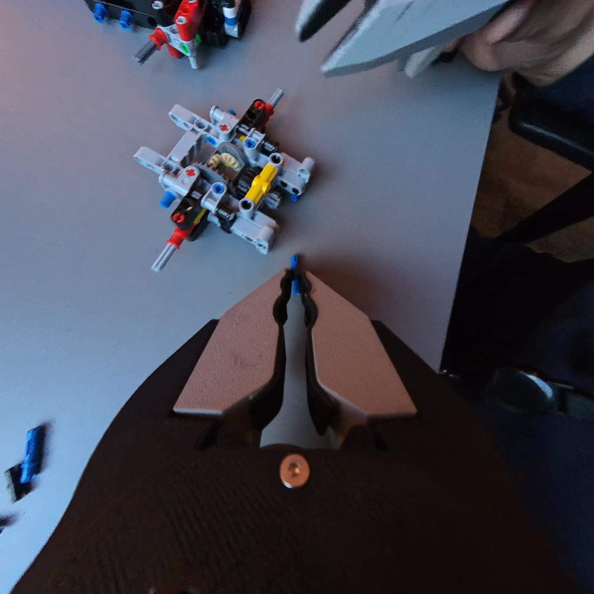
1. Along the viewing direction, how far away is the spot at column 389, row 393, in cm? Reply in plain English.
In camera coordinates, the spot at column 389, row 393 has a depth of 7 cm.
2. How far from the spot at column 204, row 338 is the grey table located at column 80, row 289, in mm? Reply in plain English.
Measured point to point, the grey table located at column 80, row 289 and the spot at column 204, row 338 are 106 mm apart.
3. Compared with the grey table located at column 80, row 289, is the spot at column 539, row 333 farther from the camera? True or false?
True
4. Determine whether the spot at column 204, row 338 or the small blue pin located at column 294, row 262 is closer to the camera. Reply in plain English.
Of the spot at column 204, row 338 and the small blue pin located at column 294, row 262, the lower depth value goes to the spot at column 204, row 338.
